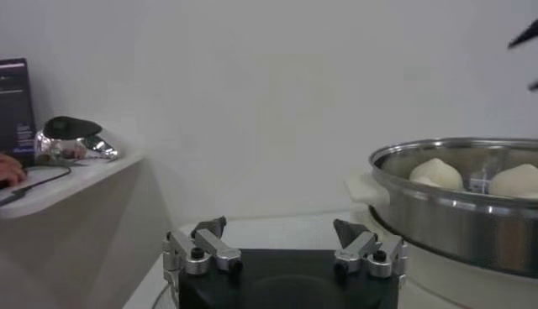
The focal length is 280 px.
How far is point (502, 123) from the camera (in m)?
0.669
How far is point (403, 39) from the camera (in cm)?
63.8
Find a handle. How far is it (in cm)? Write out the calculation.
Location: (368, 193)
Endpoints: (348, 192), (383, 188)
Size in the image = √((383 - 348)² + (192 - 188)²) = 35 px
Real size ≈ 4.3 cm
Depth = focal length × real size / size in the image = 280 × 4.3 / 35 = 34.4 cm
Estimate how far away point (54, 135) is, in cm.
62.4
